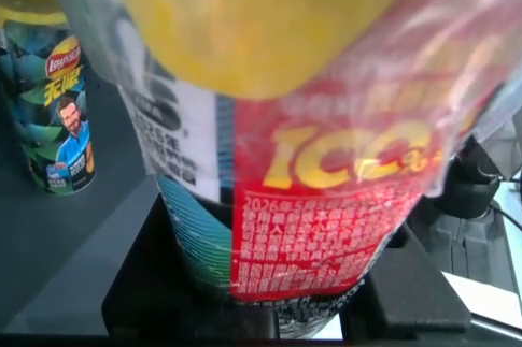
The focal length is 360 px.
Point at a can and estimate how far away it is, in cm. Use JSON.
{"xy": [36, 46], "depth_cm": 27.4}
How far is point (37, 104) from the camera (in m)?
0.302
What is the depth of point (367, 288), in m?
0.071
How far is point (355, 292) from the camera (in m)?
0.073
